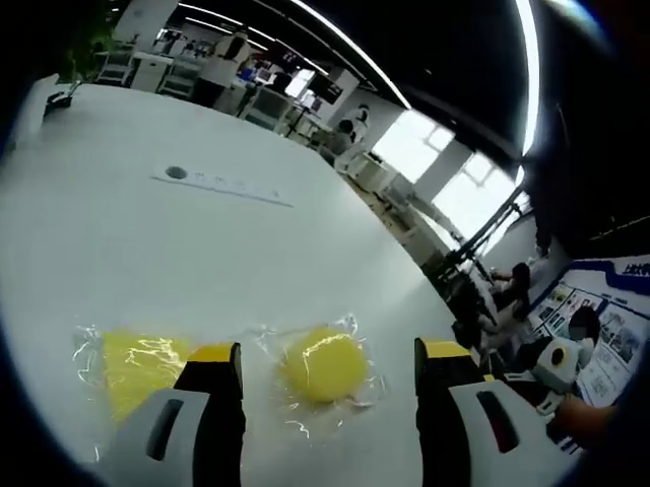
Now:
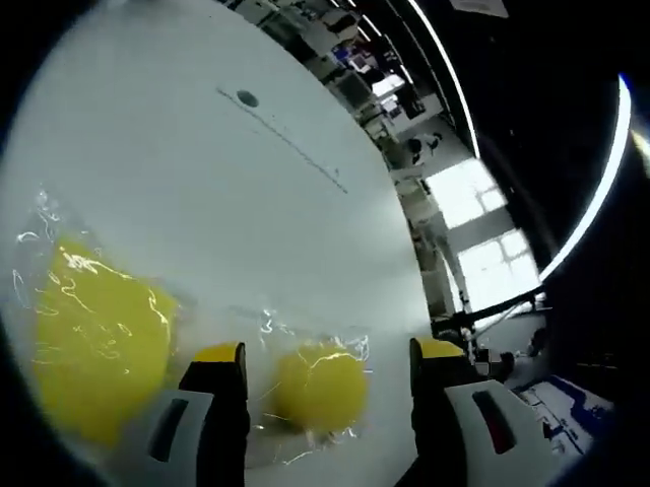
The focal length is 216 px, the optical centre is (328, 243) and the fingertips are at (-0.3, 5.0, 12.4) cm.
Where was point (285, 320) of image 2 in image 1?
[277, 326]
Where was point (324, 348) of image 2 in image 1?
[314, 334]
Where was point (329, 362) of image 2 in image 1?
[323, 346]
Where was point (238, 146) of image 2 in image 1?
[186, 216]
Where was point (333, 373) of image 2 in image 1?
[329, 355]
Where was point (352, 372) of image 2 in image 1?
[348, 349]
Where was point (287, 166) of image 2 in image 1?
[232, 211]
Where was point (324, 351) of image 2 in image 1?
[315, 337]
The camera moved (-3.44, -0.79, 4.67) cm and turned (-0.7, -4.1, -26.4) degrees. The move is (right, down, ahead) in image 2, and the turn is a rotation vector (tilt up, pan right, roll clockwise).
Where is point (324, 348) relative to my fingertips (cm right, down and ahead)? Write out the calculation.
In image 1: (314, 334)
Lens distortion: too large to triangulate
Depth by eye ≈ 15.5 cm
Right of the camera ≈ -0.3 cm
Down from the camera ≈ 8.2 cm
From the fingertips = (right, down, depth) − fingertips = (-0.3, 8.2, 15.5) − (-0.3, 5.0, 12.4) = (0.0, 3.2, 3.1) cm
Is that point where the fingertips would close? no
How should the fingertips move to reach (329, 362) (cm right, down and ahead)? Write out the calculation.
In image 1: (323, 346)
Lens distortion: too large to triangulate
Depth by eye ≈ 14.3 cm
Right of the camera ≈ 0.1 cm
Down from the camera ≈ 8.9 cm
From the fingertips = (right, down, depth) − fingertips = (0.1, 8.9, 14.3) − (-0.3, 5.0, 12.4) = (0.4, 3.9, 1.9) cm
Is that point where the fingertips would close? no
